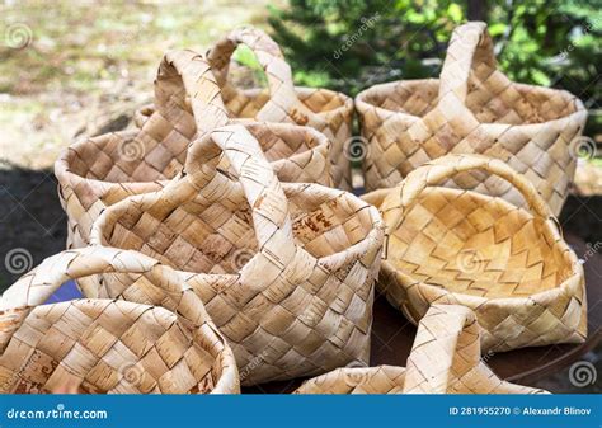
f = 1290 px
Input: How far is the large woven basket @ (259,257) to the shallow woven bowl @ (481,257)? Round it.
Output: Approximately 0.5 m.
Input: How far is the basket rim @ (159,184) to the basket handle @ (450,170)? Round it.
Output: Approximately 0.3 m.
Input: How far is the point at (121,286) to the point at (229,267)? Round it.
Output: Approximately 0.3 m.
